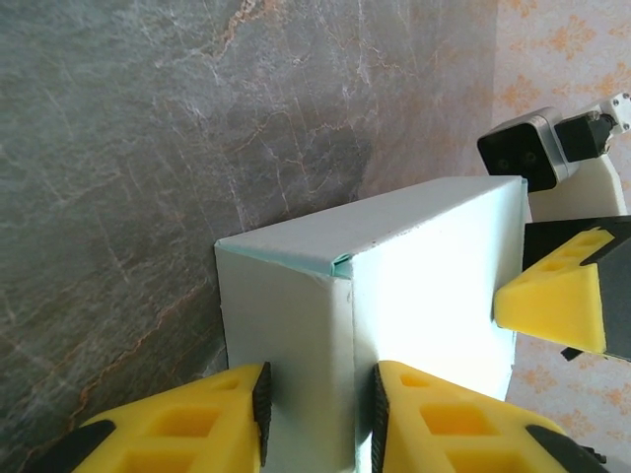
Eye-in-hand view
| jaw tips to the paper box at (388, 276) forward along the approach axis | 8 mm |
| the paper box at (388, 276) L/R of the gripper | Right |
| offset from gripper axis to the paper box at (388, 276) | 17 mm to the right and 25 mm up |
